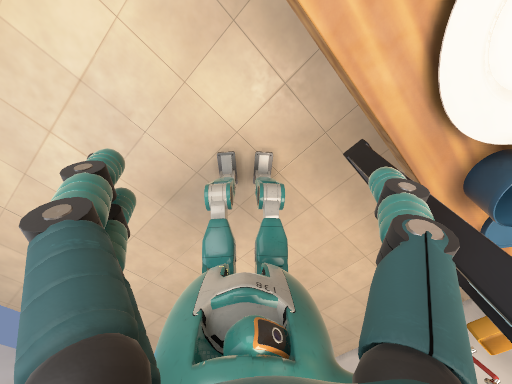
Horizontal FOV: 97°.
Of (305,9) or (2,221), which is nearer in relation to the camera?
(305,9)

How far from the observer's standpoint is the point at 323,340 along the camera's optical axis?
1.415 ft

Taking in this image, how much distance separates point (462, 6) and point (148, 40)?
3.605 feet

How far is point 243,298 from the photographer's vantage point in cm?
46.0

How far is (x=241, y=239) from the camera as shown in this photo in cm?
157.4

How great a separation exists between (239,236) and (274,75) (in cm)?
100.0

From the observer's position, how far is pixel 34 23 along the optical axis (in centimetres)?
92.1

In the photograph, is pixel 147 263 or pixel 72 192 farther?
pixel 147 263

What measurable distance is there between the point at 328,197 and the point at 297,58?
791 millimetres

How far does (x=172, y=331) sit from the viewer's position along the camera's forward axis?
1.410ft

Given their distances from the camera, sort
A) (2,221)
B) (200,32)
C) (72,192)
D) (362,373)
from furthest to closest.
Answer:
(2,221), (200,32), (72,192), (362,373)

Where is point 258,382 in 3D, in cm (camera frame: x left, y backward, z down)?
(0.0, -3.4, 2.9)

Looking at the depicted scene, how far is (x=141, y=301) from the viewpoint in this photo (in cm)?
188.9

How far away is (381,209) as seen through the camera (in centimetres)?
10.2

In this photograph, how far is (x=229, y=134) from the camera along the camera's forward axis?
1.189 meters

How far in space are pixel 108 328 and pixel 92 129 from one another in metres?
1.403

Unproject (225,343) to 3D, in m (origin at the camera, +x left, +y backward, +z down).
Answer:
(0.052, -0.394, 0.261)

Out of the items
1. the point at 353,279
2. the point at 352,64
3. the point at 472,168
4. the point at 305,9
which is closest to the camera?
the point at 305,9

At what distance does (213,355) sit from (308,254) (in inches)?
53.01

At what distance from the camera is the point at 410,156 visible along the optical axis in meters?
0.303

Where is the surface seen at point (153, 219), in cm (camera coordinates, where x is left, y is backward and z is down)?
(65.2, -145.5, 17.5)

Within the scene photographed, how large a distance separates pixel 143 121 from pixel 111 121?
6.12 inches

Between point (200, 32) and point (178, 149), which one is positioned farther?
point (178, 149)
